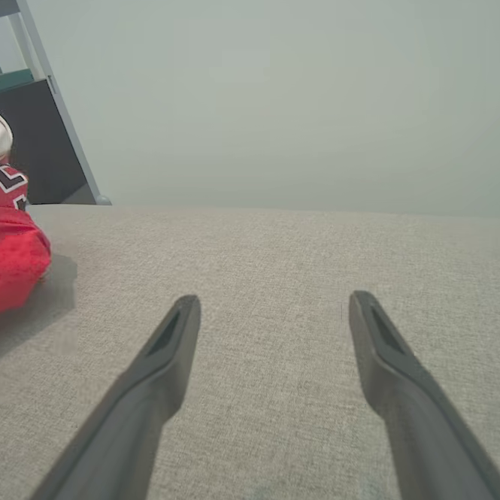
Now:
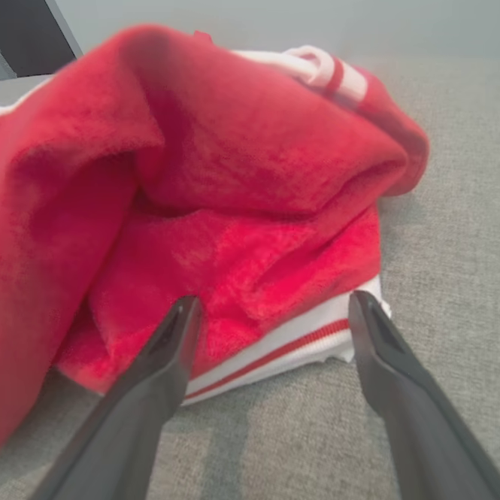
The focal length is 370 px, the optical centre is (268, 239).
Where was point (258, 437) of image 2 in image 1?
[255, 478]
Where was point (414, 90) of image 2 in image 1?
[364, 234]
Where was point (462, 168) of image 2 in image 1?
[395, 292]
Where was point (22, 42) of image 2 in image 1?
[36, 168]
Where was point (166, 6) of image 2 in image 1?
[173, 154]
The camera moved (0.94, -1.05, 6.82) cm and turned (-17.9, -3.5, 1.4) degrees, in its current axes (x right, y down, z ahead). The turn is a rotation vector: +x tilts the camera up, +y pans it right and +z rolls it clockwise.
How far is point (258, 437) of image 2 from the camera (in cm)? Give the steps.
Same point in image 1: (255, 478)
Lens distortion: small
With the camera's turn undone = (255, 478) rotated by (17.9, 3.5, -1.4) degrees = (282, 338)
Shift in y = 338 − 437 = -99 px
Pixels from centre = 338 − 239 = 99 px
Depth = (focal length × move down − pixels from centre × move ahead) ÷ shift = (370 × (-1.05) − 99 × 6.82) ÷ (-99) = (-388.5 − 675.18) ÷ (-99) = -1063.68 ÷ (-99) = 10.7 cm
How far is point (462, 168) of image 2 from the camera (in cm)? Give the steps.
Same point in image 1: (395, 292)
Lens distortion: small
With the camera's turn undone = (395, 292) rotated by (17.9, 3.5, -1.4) degrees = (422, 172)
Shift in x = 422 − 462 = -40 px
Pixels from centre = 422 − 268 = 154 px
Depth = (focal length × move right − pixels from centre × move ahead) ÷ shift = (370 × 0.94 − 154 × 6.82) ÷ (-40) = (347.8 − 1050.28) ÷ (-40) = -702.48 ÷ (-40) = 17.6 cm
